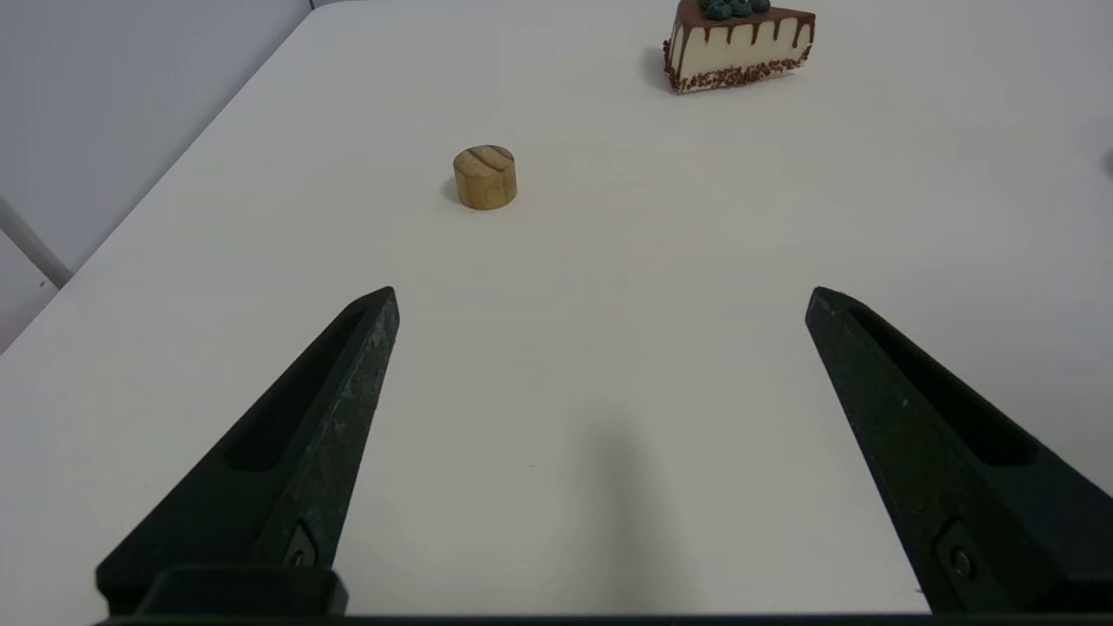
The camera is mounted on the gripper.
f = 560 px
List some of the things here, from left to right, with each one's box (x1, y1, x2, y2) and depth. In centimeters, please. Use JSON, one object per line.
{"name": "wooden cylinder block", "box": [453, 145, 517, 210], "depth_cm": 28.2}
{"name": "chocolate cake slice", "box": [664, 0, 816, 94], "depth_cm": 36.1}

